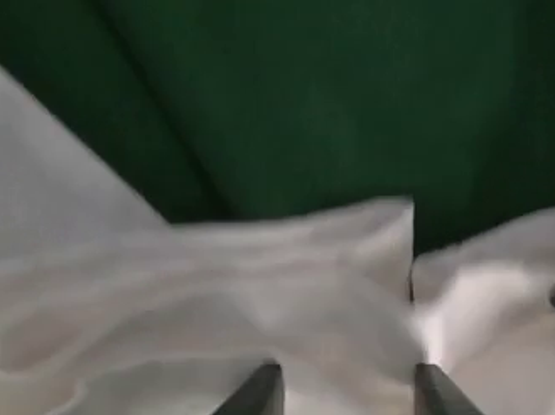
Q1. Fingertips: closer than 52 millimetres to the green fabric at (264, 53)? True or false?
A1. False

